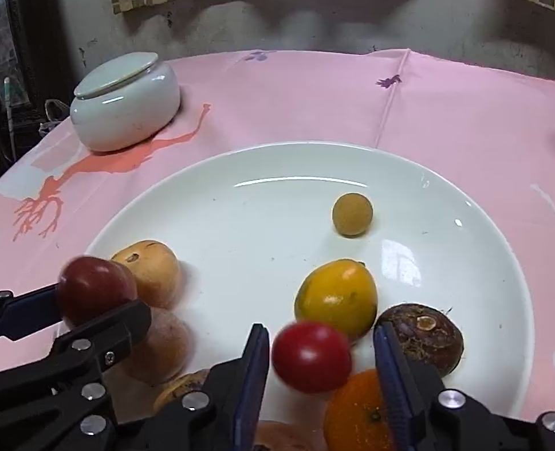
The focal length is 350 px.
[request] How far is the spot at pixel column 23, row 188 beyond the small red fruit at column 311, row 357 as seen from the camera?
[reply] 238mm
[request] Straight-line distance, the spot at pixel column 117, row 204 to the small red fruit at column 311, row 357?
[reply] 244mm
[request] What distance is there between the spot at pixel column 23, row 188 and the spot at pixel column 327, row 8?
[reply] 826mm
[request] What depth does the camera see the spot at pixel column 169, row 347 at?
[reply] 155mm
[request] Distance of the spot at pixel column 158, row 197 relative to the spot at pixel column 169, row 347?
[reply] 123mm
